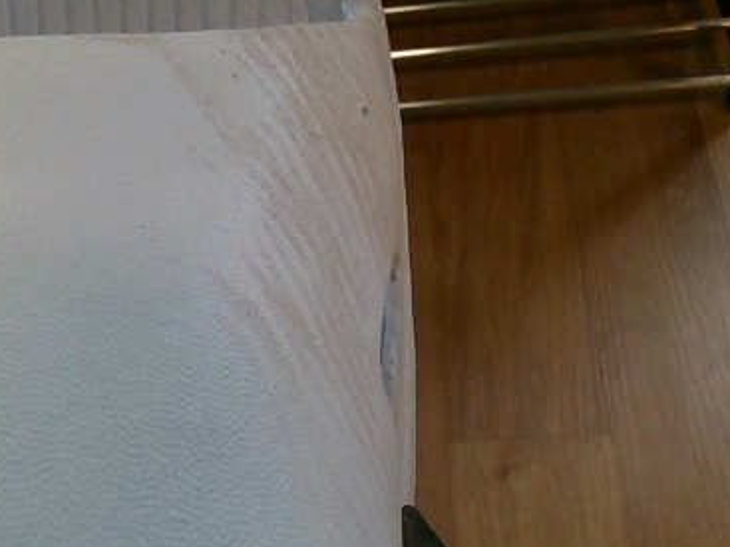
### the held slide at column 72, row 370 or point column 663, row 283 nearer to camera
the held slide at column 72, row 370

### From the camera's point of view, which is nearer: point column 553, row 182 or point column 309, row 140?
point column 309, row 140

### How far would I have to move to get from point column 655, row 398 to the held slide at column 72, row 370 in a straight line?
50.2 cm

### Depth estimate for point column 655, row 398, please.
51.4 cm

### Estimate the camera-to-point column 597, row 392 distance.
51.9 cm

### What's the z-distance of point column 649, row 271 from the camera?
56.6 cm

